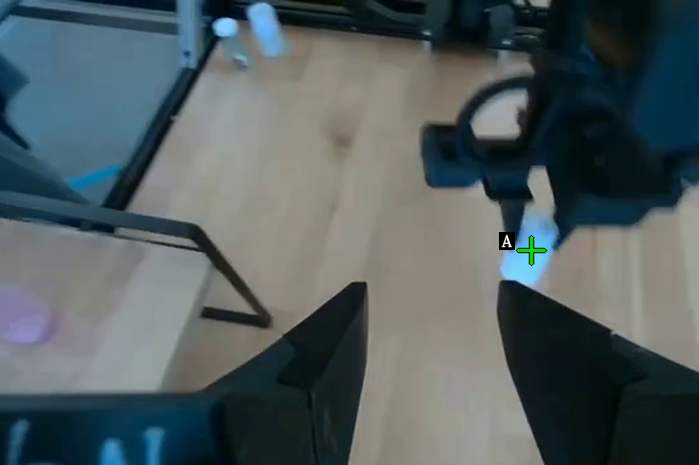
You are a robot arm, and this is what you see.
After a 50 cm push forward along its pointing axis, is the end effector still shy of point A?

no

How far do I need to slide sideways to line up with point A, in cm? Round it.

9 cm to the right

